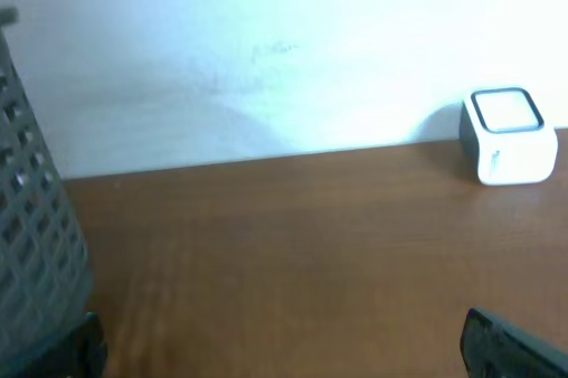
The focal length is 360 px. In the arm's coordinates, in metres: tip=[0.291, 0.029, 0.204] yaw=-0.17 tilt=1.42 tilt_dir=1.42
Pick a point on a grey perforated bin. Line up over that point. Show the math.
Grey perforated bin: at (8, 273)
Going straight down, the gripper lands: below the image
Gap right in the image ≈ -0.221 m
Gap up in the image ≈ 0.130 m
Image right, in the arm's axes = (cos(yaw), sin(yaw)) = (cos(-0.17), sin(-0.17)) = (0.986, -0.169)
Image up, in the arm's axes = (-sin(yaw), cos(yaw)) = (0.169, 0.986)
Move = gap right × image right + gap up × image up = -0.221 × (0.986, -0.169) + 0.130 × (0.169, 0.986) = (-0.196, 0.166) m
New position = tip + move = (0.291, 0.029) + (-0.196, 0.166) = (0.095, 0.195) m
Length of the move = √((-0.196)² + 0.166²) = 0.257 m
Already lined up (within 0.02 m)? 0.257 ≥ 0.02, so no
